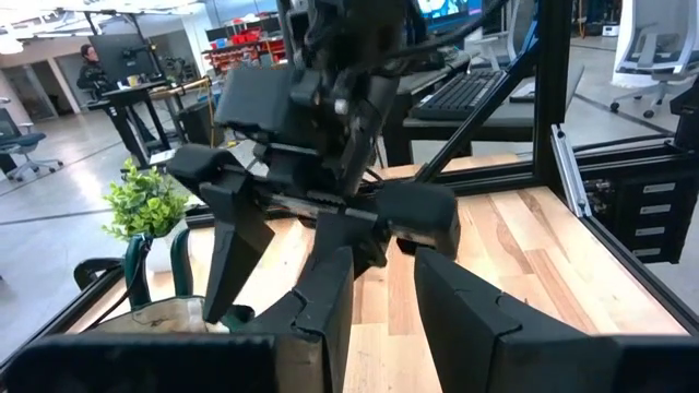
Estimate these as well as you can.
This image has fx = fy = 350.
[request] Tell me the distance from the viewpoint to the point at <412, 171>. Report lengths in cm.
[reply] 73.3 cm
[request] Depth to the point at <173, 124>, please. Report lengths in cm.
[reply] 422.0 cm
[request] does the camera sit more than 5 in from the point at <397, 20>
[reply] yep
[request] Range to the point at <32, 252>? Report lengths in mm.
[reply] 2724 mm
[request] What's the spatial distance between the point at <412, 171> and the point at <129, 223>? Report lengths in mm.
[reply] 511 mm
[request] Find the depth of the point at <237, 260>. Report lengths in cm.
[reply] 21.4 cm
